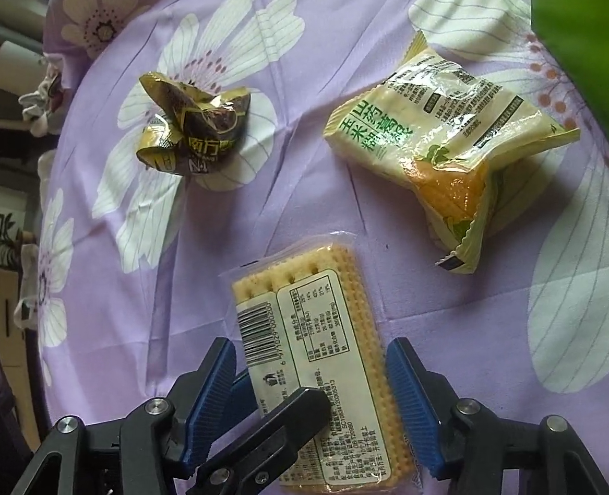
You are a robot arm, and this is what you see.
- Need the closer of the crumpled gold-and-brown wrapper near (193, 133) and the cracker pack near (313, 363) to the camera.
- In the comparison between the crumpled gold-and-brown wrapper near (193, 133) and the cracker pack near (313, 363), the closer to the camera is the cracker pack.
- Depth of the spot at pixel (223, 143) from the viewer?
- From the viewpoint of this photo, the spot at pixel (223, 143) is 0.171 meters away.
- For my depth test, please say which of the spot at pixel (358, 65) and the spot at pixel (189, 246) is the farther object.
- Between the spot at pixel (189, 246) and the spot at pixel (358, 65), the one that lies farther from the camera is the spot at pixel (189, 246).
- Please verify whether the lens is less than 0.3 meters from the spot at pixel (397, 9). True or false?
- True
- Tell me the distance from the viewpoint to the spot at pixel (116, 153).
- The image puts the spot at pixel (116, 153) at a depth of 0.273 meters.
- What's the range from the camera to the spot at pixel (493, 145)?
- Judging by eye, the spot at pixel (493, 145) is 0.089 meters from the camera.
